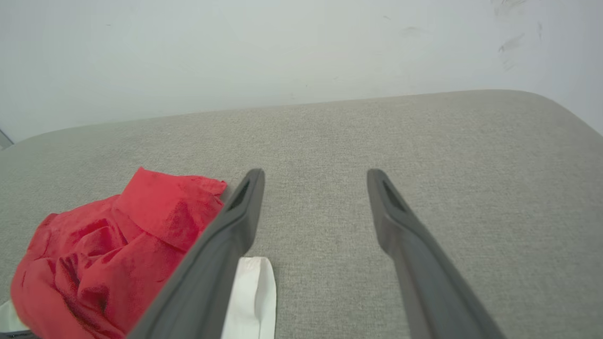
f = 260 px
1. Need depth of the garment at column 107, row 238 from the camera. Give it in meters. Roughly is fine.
0.24 meters
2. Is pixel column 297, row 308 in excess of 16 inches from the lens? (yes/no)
No
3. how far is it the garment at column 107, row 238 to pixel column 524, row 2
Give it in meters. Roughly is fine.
0.74 meters
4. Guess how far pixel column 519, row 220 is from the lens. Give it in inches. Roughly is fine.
9 inches
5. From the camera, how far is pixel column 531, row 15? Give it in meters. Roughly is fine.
0.45 meters
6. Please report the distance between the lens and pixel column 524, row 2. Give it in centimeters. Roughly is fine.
44 centimeters
